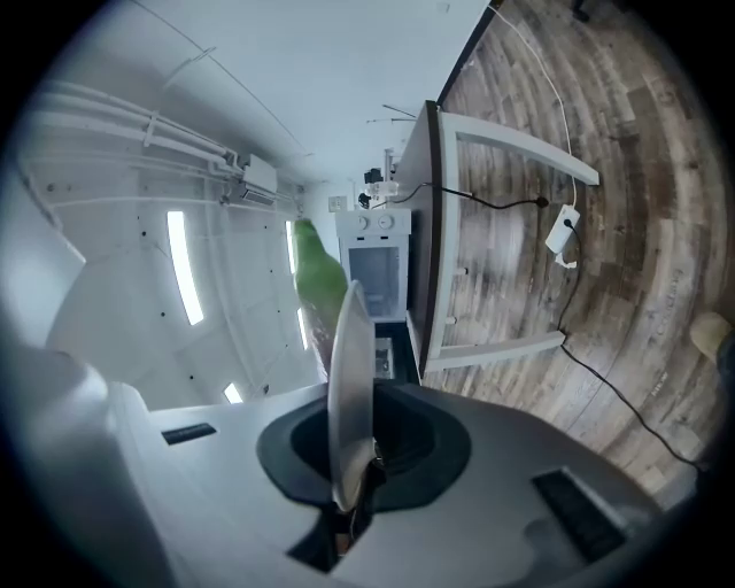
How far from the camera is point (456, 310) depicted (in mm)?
1817

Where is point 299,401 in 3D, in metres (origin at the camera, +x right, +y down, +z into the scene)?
(-0.034, 0.053, 0.073)

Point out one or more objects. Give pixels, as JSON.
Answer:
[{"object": "plate", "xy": [350, 369]}]

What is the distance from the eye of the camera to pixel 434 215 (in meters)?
0.363

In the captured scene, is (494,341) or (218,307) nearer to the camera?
(494,341)

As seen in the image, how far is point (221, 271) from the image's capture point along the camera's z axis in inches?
92.46

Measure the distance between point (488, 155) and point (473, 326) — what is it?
1462 mm

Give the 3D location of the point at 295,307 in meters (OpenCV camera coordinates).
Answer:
(-2.115, 0.471, 4.826)

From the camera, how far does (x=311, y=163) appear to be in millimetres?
2994

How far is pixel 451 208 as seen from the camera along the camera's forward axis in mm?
364

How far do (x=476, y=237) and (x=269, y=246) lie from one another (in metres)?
3.972

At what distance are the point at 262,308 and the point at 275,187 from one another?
8.195 feet

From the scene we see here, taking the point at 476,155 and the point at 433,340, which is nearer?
the point at 433,340

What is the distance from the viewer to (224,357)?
2.416 m

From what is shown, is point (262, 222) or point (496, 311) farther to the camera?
point (262, 222)

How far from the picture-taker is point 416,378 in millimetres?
465

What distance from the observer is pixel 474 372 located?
1380 mm

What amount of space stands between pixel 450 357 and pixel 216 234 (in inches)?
130.16
